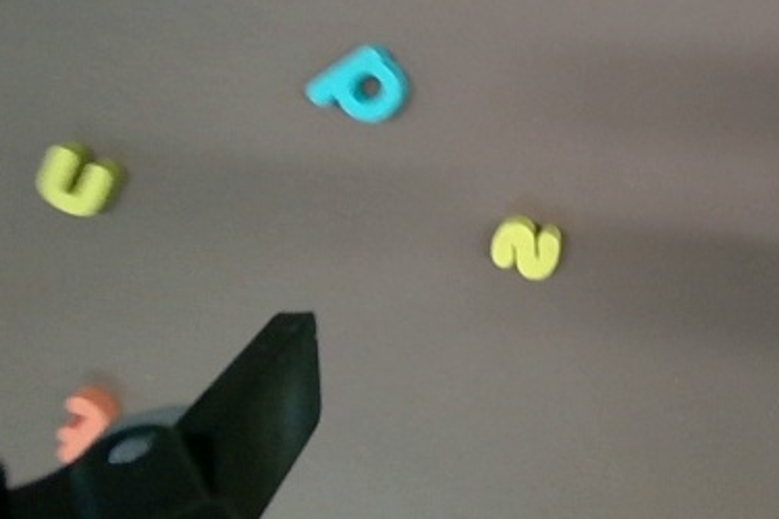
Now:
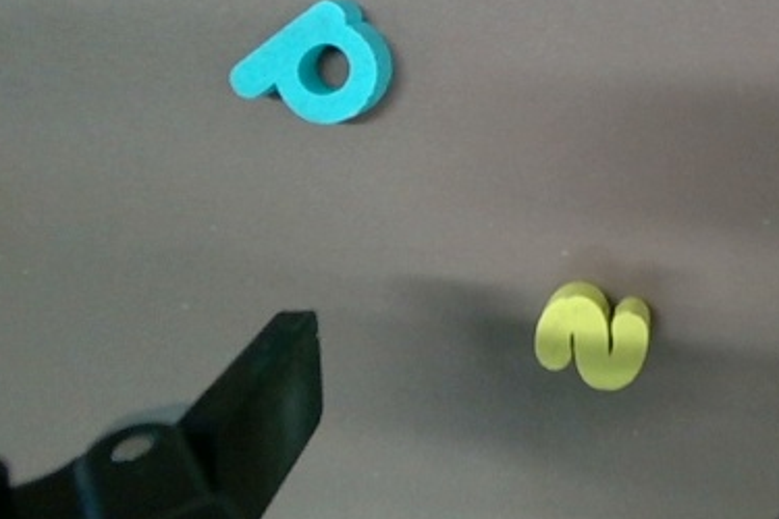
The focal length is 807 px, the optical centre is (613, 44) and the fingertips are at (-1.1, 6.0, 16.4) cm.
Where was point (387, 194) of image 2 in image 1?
[403, 162]
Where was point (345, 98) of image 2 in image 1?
[379, 105]
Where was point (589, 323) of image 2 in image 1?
[525, 240]
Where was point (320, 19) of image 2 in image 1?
[362, 57]
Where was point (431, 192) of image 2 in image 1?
[430, 161]
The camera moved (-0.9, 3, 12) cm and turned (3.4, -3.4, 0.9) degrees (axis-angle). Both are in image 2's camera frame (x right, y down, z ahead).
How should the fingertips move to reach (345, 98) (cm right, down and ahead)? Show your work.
Same point in image 1: (379, 105)
Lens distortion: small
With the camera's turn undone = (379, 105) rotated by (-3.4, 3.4, -0.9) degrees = (430, 155)
Parallax in x = 430 - 345 = 85 px
Pixels from centre = 430 - 613 = -183 px
Depth = (focal length · move right - pixels from centre · move ahead) / parallax = (807 · (-0.9) - (-183) · 12) / 85 = (-726.3 - (-2196)) / 85 = 1469.7 / 85 = 17.3 cm
Right of the camera = (x - centre x) · depth / focal length = (345 - 613) · 17.3 / 807 = -5.7 cm
Down from the camera = (y - centre y) · depth / focal length = (98 - 44) · 17.3 / 807 = 1.2 cm
Offset = (right, down, depth) - fingertips = (-5.7, 1.2, 17.3) - (-1.1, 6.0, 16.4) = (-4.6, -4.8, 0.9) cm
Would the fingertips close on that exact spot? no
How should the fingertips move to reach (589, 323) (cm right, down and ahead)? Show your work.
Same point in image 1: (525, 240)
Lens distortion: small, but the shift is too small to rely on once the turn is undone
Depth ≈ 17.8 cm
Right of the camera = (x - centre x) · depth / focal length = (589 - 613) · 17.8 / 807 = -0.5 cm
Down from the camera = (y - centre y) · depth / focal length = (323 - 44) · 17.8 / 807 = 6.2 cm
Offset = (right, down, depth) - fingertips = (-0.5, 6.2, 17.8) - (-1.1, 6.0, 16.4) = (0.6, 0.2, 1.4) cm
Would the fingertips close on that exact spot? maybe
